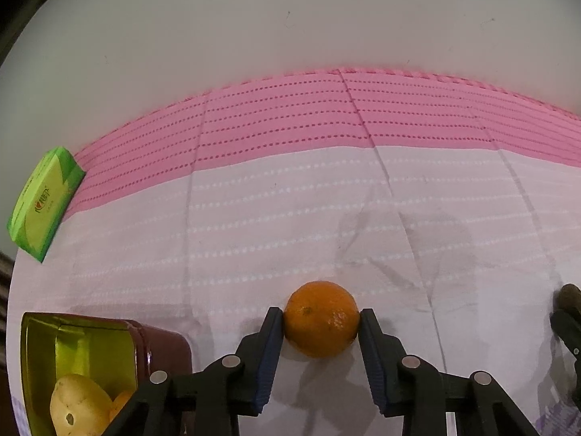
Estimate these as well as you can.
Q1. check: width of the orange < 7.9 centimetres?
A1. Yes

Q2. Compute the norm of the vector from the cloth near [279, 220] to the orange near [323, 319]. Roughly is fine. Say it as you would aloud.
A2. Eight centimetres

